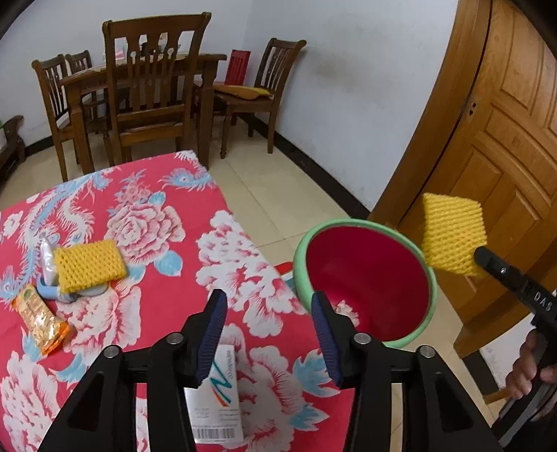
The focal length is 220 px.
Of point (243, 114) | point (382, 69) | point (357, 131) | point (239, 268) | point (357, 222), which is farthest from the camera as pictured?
point (243, 114)

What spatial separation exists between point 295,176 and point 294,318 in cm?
139.6

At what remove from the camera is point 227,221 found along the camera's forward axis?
304mm

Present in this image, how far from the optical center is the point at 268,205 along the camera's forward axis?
1254 mm

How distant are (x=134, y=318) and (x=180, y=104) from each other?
96.7 centimetres

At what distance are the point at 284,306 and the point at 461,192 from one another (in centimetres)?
122.0

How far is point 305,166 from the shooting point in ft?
5.175

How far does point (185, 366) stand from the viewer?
61 mm

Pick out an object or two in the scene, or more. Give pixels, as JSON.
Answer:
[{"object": "clear wrapper", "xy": [47, 258]}]

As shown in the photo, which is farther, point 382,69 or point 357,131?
point 357,131

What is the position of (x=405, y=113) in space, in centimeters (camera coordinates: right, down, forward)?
(60.9, -54.5, 85.1)

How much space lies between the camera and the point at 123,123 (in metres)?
0.740

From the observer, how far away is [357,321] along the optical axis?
0.485 meters

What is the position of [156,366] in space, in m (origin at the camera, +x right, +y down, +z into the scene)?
(-0.039, 0.045, 0.054)

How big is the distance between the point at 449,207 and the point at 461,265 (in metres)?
0.063

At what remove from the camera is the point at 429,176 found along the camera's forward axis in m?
1.052

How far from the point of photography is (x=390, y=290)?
0.418 meters

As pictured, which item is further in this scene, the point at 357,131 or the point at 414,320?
the point at 357,131
